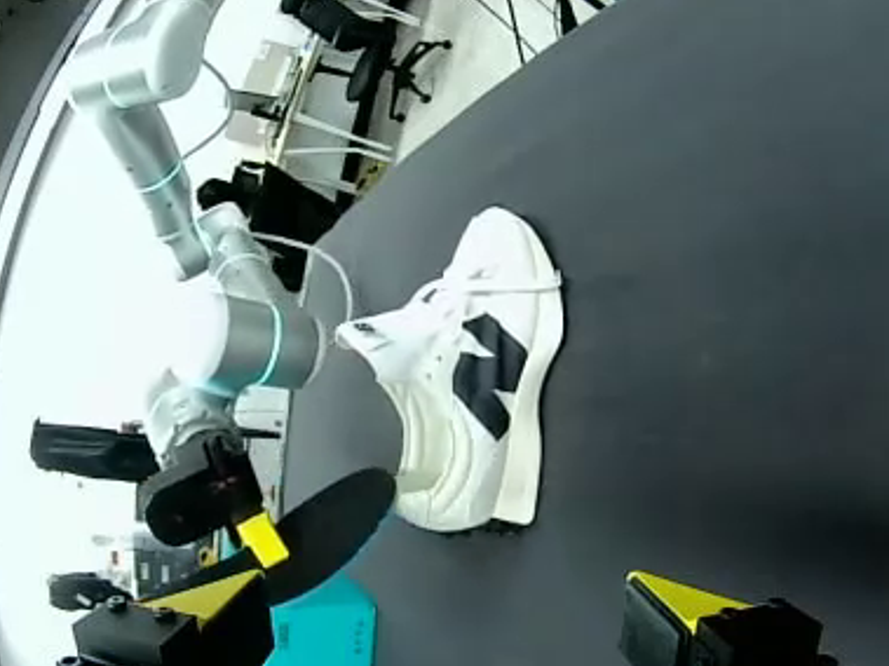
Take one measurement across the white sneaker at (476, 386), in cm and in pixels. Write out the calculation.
Actual size ≈ 21.6 cm
Edge pixels: (439, 280), (524, 524)
Size in pixels = sqrt((524 - 439)^2 + (524 - 280)^2) = 258 px
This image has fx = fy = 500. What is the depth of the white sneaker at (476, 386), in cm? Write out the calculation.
Distance from the camera = focal length * actual size / size in pixels = 500 * 21.6 / 258 = 41.9 cm
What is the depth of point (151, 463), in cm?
225.2
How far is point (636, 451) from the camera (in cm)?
32.4
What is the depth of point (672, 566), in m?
0.282
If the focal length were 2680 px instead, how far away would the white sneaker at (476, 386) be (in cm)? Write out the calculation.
Distance from the camera = focal length * actual size / size in pixels = 2680 * 21.6 / 258 = 224.4 cm
